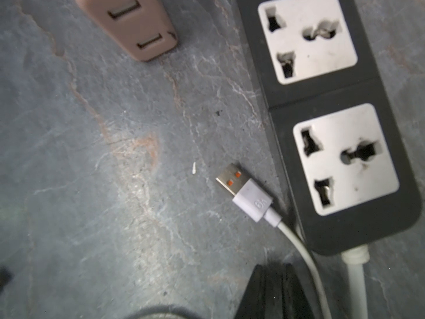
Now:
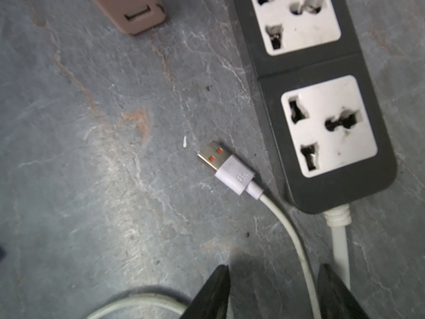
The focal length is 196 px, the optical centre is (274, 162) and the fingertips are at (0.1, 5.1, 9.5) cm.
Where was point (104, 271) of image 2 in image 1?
[112, 302]
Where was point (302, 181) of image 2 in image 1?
[316, 219]
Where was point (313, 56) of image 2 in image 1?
[327, 83]
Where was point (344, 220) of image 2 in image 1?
[361, 258]
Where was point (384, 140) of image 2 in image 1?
[406, 172]
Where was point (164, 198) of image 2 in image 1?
[173, 226]
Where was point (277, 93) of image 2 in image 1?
[289, 125]
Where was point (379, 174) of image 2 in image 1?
[401, 213]
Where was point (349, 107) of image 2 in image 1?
[367, 138]
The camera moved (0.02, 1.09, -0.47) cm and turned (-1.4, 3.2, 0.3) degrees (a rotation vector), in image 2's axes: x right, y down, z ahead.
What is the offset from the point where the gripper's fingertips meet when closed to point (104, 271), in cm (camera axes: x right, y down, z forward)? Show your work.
Match in image 1: (112, 302)
Lens distortion: small
With the camera's turn undone = (112, 302) rotated by (1.4, -3.2, -0.3) degrees = (97, 302)
Disparity in y = 302 - 271 = 31 px
Pixels from centre = 302 - 162 = 140 px
Depth = (focal length · move down - pixels from centre · move ahead) / disparity = (196 · 1.09 - 140 · (-0.47)) / 31 = (213.64 - (-65.8)) / 31 = 279.44 / 31 = 9.0 cm
Right of the camera ≈ -7.8 cm
Down from the camera ≈ 4.7 cm
From the fingertips = (right, down, depth) - fingertips = (-7.8, 4.7, 9.0) - (0.1, 5.1, 9.5) = (-7.9, -0.4, -0.5) cm
Between the fingers? no
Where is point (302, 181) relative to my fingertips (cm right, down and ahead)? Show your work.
Match in image 1: (316, 219)
Lens distortion: small
With the camera's turn undone = (316, 219) rotated by (1.4, -3.2, -0.3) degrees = (305, 213)
Disparity in y = 213 - 181 = 32 px
Pixels from centre = 213 - 162 = 51 px
Depth = (focal length · move down - pixels from centre · move ahead) / disparity = (196 · 1.09 - 51 · (-0.47)) / 32 = (213.64 - (-23.97)) / 32 = 237.61 / 32 = 7.4 cm
Right of the camera = (x - centre x) · depth / focal length = (302 - 274) · 7.4 / 196 = 1.1 cm
Down from the camera = (y - centre y) · depth / focal length = (181 - 162) · 7.4 / 196 = 0.7 cm
From the fingertips = (right, down, depth) - fingertips = (1.1, 0.7, 7.4) - (0.1, 5.1, 9.5) = (1.0, -4.4, -2.1) cm
Between the fingers? no
